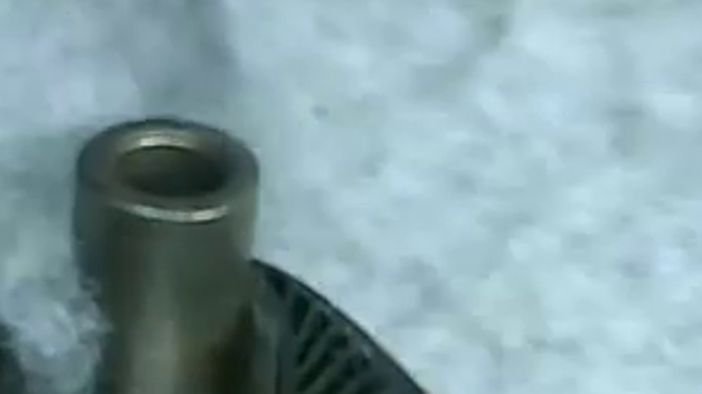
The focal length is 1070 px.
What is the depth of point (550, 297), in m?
0.125
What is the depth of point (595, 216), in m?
0.122
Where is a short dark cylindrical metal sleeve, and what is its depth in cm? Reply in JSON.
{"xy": [165, 211], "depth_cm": 10.1}
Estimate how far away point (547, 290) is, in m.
0.125
